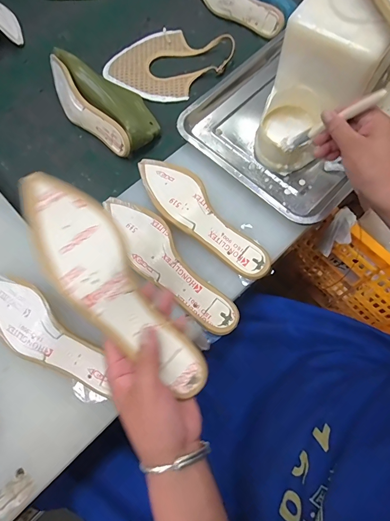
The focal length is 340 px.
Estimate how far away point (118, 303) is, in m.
0.31
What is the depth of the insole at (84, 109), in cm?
62.9
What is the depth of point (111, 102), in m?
0.60
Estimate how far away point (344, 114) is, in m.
0.43
